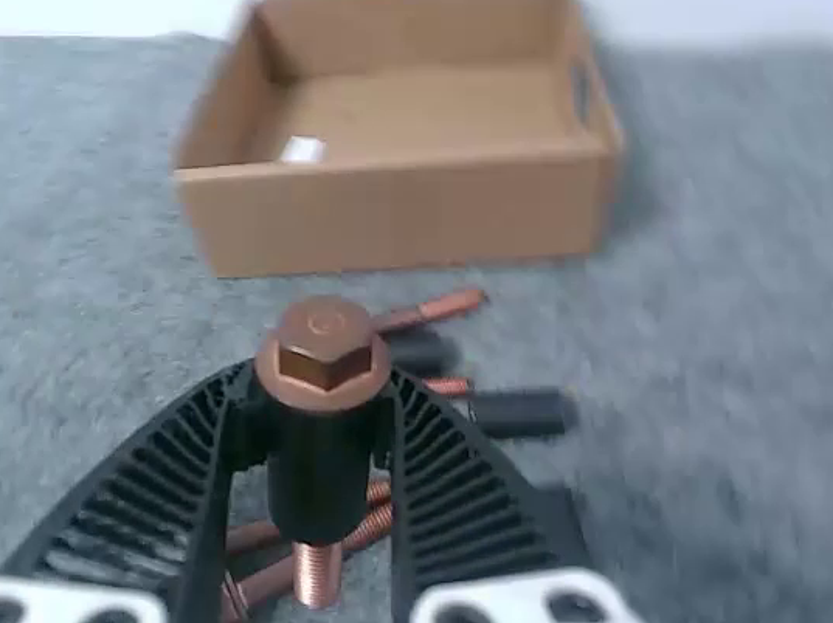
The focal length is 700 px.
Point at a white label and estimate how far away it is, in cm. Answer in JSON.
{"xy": [298, 144], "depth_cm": 42.0}
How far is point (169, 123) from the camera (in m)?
0.464
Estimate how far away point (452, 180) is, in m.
0.293
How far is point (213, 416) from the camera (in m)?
0.109
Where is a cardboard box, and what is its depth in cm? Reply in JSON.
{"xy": [397, 121], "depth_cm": 42.2}
